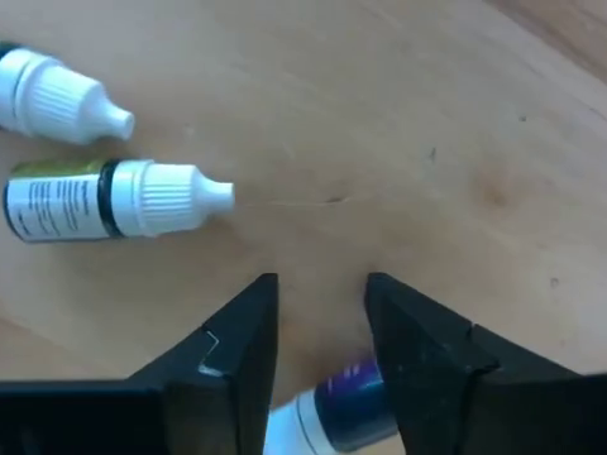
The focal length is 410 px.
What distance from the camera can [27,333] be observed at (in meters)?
0.11

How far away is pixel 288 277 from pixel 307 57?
0.05 m

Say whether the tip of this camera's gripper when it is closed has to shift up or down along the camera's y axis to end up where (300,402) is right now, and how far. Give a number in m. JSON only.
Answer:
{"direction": "down", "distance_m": 0.027}

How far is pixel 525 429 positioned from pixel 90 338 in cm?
10.2

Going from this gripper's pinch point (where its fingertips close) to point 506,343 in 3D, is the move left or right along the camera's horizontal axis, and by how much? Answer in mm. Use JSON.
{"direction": "right", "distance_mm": 26}

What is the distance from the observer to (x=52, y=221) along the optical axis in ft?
0.27

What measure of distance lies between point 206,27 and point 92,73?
0.089 ft

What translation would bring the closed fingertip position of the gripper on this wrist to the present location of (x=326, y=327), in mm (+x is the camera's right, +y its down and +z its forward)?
(-2, 8, -1)

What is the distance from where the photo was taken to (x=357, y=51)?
89 mm

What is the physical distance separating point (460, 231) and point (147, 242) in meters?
0.08

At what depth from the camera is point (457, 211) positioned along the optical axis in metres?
0.10

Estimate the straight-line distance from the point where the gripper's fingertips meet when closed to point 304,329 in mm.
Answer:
12

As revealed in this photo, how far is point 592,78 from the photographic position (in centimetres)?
9.1

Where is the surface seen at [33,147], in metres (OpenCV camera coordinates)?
(-0.063, -0.019, 0.093)

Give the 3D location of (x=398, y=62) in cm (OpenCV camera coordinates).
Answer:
(2.1, -3.6, 9.0)

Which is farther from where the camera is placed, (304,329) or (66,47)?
(304,329)

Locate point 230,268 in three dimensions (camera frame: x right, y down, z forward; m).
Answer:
(-0.018, 0.010, 0.103)

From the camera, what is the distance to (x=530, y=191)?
0.10 m

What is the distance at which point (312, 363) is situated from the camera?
0.366 feet

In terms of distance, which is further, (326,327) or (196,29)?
(326,327)

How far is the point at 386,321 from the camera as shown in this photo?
0.09 meters

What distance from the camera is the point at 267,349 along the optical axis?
0.266 feet

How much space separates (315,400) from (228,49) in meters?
0.09
